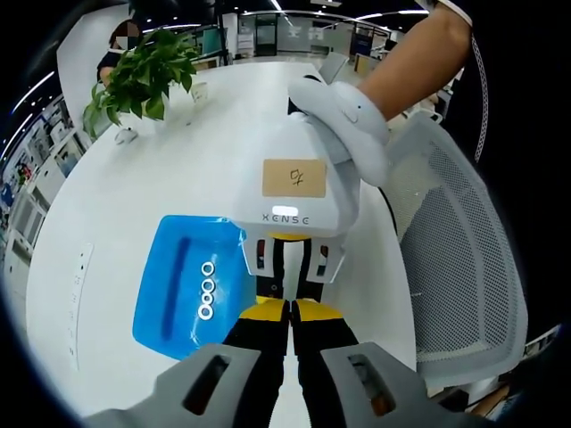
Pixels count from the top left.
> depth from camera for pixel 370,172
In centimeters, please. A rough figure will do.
approx. 8 centimeters
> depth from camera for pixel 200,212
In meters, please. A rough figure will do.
approx. 0.28 meters
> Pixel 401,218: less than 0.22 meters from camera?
no
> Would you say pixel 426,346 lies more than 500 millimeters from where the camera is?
no
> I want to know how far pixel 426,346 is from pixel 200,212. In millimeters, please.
approx. 429 millimeters
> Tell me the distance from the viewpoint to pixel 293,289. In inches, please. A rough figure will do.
approx. 9 inches
